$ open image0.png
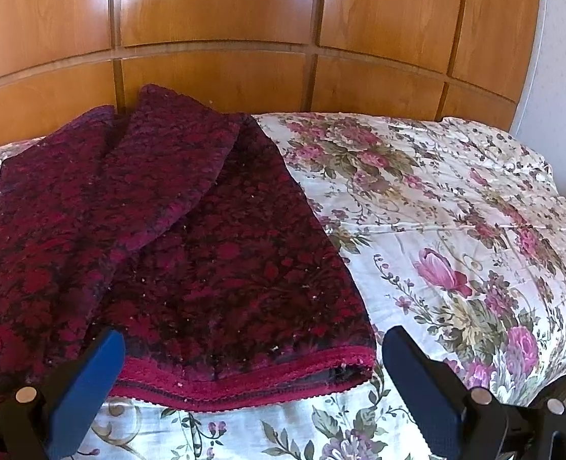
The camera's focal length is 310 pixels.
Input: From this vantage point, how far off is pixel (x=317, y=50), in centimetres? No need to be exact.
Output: 57 centimeters
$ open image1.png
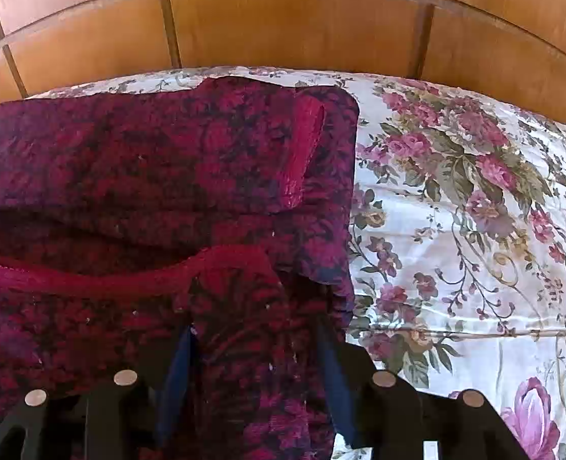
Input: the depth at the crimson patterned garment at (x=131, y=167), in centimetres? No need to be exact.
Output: 17 centimeters
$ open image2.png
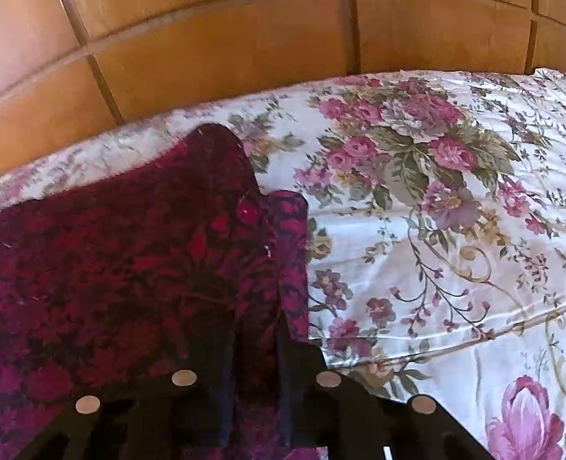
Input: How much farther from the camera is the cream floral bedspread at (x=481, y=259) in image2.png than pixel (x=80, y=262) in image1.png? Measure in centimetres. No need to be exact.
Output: 3 centimeters
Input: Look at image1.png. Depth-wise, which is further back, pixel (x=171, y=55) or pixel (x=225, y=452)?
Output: pixel (x=171, y=55)
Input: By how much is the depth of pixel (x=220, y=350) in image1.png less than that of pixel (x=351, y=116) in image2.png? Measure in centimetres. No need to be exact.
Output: 22 centimeters
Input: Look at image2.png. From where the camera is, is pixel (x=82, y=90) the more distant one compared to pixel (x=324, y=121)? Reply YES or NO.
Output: YES
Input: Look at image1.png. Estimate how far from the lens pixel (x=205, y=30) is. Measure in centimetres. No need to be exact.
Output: 40 centimeters
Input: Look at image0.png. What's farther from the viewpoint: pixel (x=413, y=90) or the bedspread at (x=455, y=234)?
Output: pixel (x=413, y=90)
